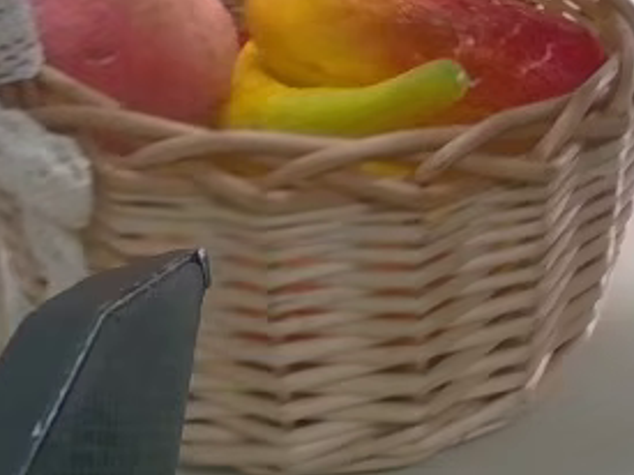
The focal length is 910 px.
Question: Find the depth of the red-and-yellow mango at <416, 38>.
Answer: Depth: 24.8 centimeters.

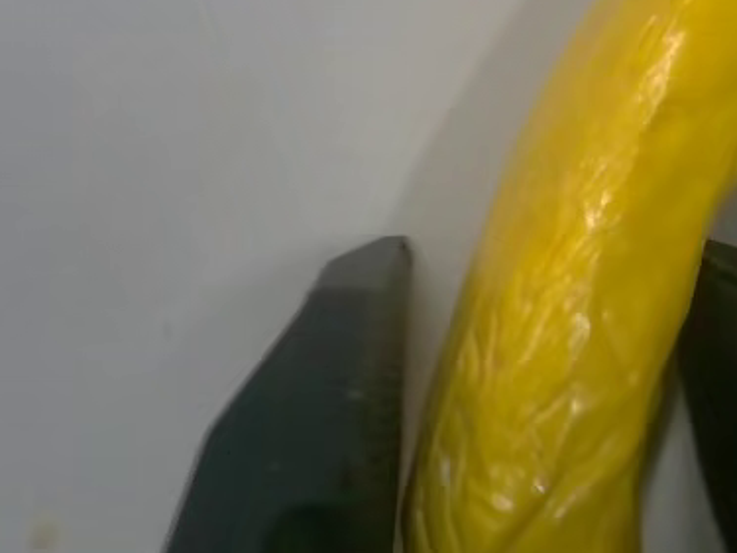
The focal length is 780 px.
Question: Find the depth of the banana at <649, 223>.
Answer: Depth: 7.3 centimeters.

